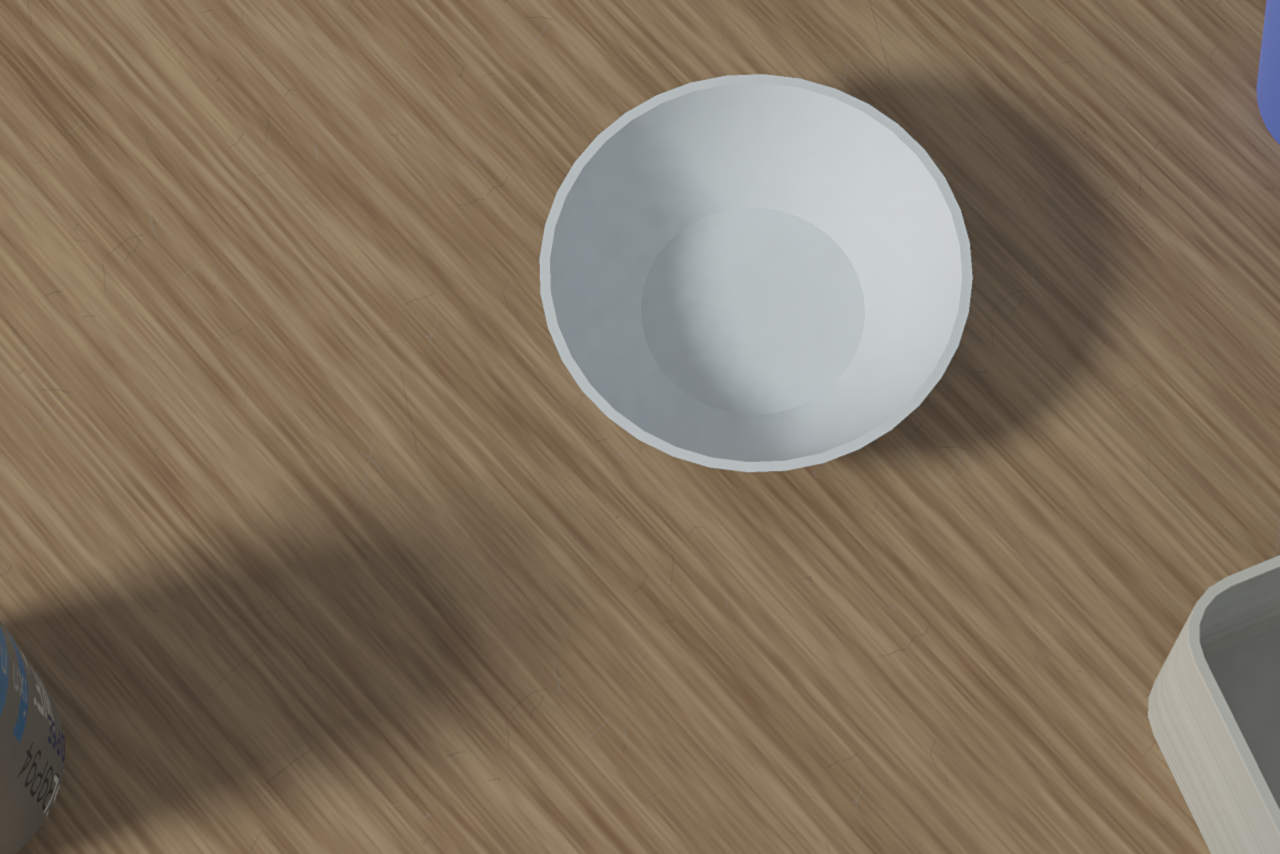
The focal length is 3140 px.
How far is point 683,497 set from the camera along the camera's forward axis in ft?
3.058

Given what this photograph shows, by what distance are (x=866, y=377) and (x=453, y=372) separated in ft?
0.408

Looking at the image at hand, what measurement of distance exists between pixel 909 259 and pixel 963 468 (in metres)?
0.065

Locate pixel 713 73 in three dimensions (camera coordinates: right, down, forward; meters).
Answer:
(0.023, -0.111, 0.981)

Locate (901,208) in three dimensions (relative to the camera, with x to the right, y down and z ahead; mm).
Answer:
(79, -66, 942)

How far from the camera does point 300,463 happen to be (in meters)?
0.937

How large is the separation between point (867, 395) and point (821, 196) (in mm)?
68

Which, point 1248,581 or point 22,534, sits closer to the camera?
point 1248,581

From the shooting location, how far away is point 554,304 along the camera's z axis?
0.916m

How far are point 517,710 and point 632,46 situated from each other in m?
0.218

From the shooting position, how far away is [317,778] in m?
0.903

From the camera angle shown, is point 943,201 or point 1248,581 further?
point 943,201

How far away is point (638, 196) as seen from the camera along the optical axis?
95.0 cm

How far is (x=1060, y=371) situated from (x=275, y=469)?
237mm

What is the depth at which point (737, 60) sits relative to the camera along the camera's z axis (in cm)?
98.3

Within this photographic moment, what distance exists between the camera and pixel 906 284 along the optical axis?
0.941 meters

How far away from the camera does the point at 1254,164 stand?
38.14 inches

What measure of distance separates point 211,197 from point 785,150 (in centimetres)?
17.7

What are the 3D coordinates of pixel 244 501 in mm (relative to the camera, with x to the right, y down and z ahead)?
(-118, 22, 933)

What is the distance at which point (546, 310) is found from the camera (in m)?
0.915
